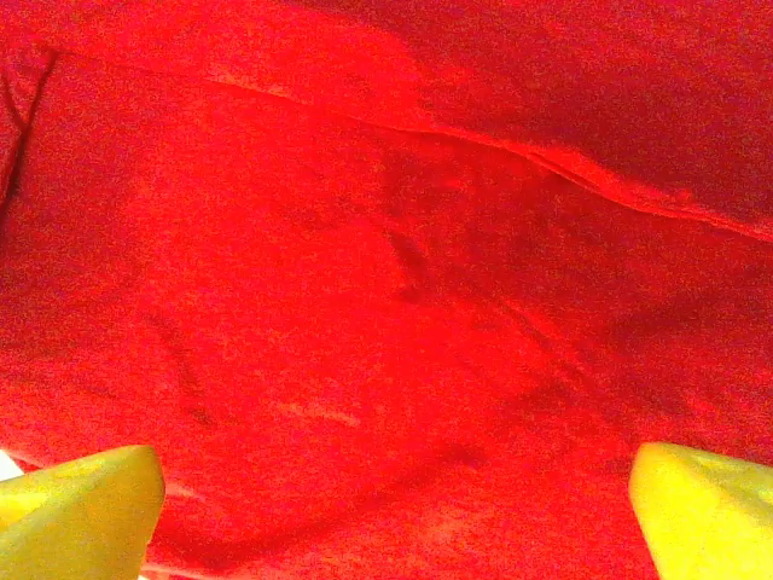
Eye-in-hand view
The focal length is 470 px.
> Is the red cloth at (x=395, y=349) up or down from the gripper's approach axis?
Down
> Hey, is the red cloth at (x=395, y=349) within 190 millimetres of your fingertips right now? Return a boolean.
True
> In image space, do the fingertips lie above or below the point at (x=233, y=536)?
Above
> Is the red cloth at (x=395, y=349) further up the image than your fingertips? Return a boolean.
True
